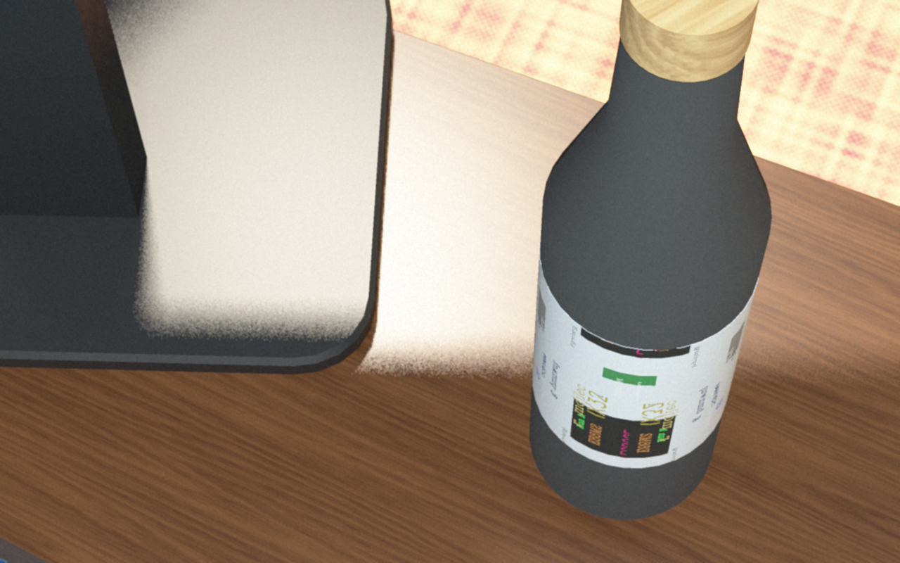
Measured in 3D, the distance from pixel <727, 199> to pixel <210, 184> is 242 mm.
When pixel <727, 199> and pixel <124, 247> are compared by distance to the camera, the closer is pixel <727, 199>.
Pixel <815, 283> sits 636 mm from the camera.
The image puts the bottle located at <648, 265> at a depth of 466 mm.
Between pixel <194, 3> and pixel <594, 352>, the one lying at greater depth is pixel <194, 3>.
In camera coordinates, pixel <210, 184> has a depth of 647 mm.
